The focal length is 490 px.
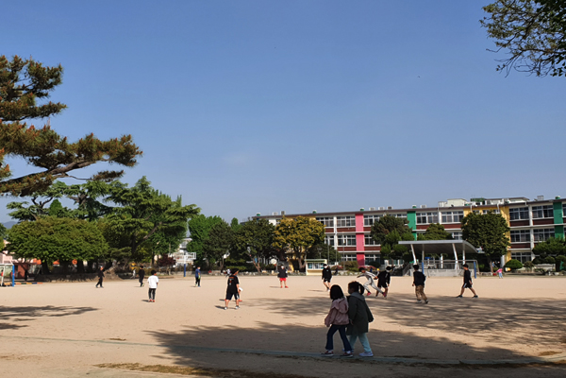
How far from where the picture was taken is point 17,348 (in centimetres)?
1038

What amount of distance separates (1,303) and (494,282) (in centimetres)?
3570

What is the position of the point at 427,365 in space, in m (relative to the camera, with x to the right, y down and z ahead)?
(2.49, 3.02, 8.45)

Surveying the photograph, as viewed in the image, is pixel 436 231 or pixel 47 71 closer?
pixel 47 71

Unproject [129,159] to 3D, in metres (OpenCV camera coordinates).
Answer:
(-4.50, -0.87, 14.43)

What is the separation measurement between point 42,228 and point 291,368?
4692 cm

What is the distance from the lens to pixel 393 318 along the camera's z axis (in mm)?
15250

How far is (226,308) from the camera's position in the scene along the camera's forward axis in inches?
747

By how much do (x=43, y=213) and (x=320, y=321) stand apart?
6272 centimetres

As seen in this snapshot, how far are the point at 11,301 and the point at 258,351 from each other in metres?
18.9

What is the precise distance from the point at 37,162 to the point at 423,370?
1138 centimetres

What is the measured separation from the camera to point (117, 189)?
203 ft

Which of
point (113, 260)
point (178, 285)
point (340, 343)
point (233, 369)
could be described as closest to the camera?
point (233, 369)

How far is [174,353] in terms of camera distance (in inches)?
385

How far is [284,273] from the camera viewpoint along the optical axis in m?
33.1

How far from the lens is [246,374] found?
7.79 metres

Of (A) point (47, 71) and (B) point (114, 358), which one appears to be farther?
(A) point (47, 71)

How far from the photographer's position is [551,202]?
2990 inches

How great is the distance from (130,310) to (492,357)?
1401 centimetres

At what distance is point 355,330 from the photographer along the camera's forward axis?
9.16 m

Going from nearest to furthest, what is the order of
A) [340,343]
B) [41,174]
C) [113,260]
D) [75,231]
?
1. [340,343]
2. [41,174]
3. [75,231]
4. [113,260]

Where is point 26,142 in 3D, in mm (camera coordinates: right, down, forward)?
(-6286, -1146, 12070)

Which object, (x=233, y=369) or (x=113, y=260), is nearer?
(x=233, y=369)
